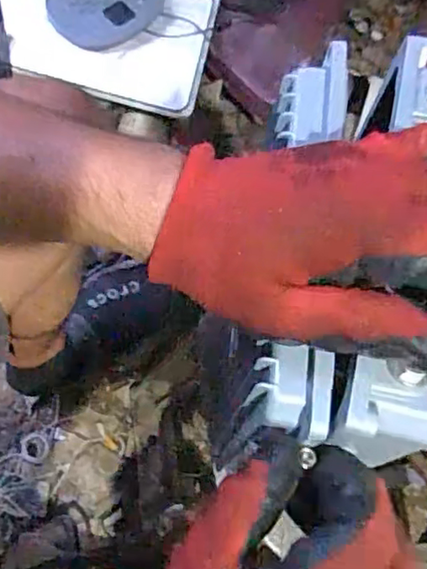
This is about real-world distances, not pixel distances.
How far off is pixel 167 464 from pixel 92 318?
24.5 cm

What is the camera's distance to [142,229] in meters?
0.255

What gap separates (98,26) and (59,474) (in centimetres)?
68.3

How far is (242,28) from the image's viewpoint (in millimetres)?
1055

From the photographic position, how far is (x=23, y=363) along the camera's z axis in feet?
2.187

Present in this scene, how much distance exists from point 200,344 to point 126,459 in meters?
0.223

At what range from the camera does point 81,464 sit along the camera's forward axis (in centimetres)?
82.9

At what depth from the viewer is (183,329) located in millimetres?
769

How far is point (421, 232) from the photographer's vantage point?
0.744ft

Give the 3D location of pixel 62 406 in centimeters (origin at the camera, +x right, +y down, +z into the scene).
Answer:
(-23.1, 18.7, 85.0)

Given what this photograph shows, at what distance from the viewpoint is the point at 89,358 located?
773 millimetres

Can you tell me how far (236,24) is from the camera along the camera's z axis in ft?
3.447

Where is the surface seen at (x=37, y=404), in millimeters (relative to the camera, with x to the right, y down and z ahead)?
(-269, 185, 844)

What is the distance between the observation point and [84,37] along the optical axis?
938mm

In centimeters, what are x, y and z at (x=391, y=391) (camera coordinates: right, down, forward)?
(7.1, 4.7, 26.3)
